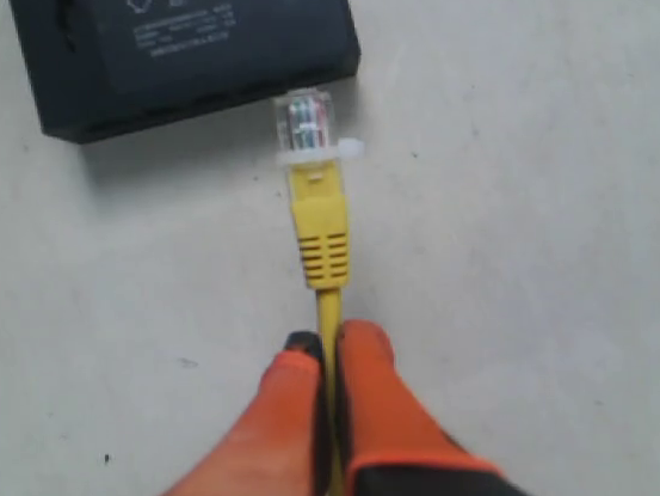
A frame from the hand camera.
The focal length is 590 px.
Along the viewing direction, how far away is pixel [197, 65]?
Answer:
144 mm
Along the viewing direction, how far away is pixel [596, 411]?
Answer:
173 mm
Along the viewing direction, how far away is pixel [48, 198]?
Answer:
170 mm
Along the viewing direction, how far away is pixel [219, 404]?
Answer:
172 mm
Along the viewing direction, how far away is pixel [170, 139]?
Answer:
169 mm
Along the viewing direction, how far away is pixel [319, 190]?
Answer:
111 mm
